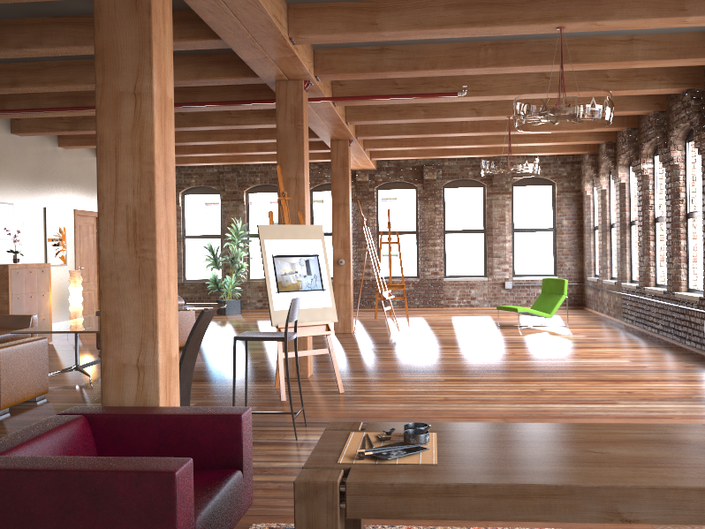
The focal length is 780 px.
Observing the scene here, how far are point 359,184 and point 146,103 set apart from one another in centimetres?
1350

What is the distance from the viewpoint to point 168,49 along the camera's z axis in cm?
388

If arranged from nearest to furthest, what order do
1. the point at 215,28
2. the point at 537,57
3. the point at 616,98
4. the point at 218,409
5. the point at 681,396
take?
the point at 218,409, the point at 215,28, the point at 681,396, the point at 537,57, the point at 616,98

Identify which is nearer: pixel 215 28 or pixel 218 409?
pixel 218 409

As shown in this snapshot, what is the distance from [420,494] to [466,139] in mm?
11660

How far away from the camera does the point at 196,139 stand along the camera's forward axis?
41.5 feet

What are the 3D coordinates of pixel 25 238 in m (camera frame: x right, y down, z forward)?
(-4.96, -0.39, 11.83)

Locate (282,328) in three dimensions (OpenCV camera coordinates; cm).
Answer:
(-63, 58, 703)

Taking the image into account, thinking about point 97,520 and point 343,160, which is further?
point 343,160

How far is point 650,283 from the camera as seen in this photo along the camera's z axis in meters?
11.9

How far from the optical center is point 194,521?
2.76 m

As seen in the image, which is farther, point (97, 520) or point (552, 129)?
point (552, 129)

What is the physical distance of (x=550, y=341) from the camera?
11.0 metres

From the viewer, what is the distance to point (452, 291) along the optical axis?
1710 cm

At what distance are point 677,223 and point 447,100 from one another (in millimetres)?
3615

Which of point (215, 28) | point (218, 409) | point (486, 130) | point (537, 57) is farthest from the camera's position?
point (486, 130)

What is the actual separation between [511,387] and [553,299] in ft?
19.4

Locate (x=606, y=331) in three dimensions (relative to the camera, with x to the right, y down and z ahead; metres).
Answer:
(3.92, 1.03, 12.10)

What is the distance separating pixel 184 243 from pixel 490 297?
22.9 feet

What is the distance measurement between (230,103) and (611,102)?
4430mm

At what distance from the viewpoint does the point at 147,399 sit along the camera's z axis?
370 centimetres

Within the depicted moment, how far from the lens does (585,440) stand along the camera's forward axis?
3050mm

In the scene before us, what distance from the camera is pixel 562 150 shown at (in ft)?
49.0
